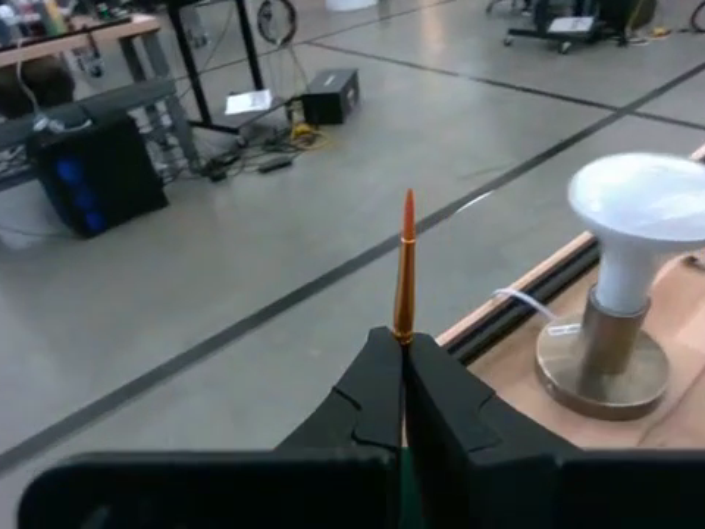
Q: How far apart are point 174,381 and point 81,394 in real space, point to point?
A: roughly 31.7 centimetres
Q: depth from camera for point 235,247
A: roughly 213.8 centimetres
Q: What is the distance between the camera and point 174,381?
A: roughly 156.6 centimetres
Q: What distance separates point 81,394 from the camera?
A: roughly 157.3 centimetres
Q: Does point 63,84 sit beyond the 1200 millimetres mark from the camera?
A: yes
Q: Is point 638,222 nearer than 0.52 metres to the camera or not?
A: yes
